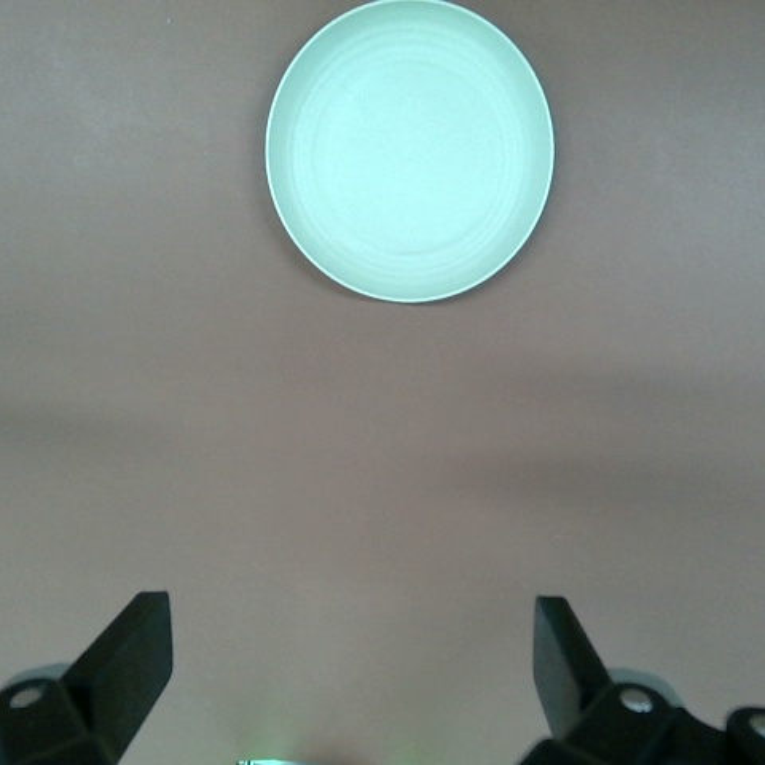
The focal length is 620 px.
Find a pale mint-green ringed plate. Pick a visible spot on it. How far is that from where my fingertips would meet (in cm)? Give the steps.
Where the fingertips would meet: pixel (358, 609), depth ≈ 16.4 cm
Pale mint-green ringed plate: pixel (411, 142), depth ≈ 49.3 cm
Forward = object depth − fingertip depth = 49.3 − 16.4 = 32.9 cm
Right of the fingertips ≈ 2.1 cm
Down from the fingertips ≈ -25.4 cm
Straight-line distance = √(forward² + right² + down²) = √(32.9² + 2.1² + (-25.4)²) = 41.6 cm
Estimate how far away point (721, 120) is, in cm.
49.6
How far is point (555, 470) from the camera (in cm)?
57.4
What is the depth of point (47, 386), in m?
0.546
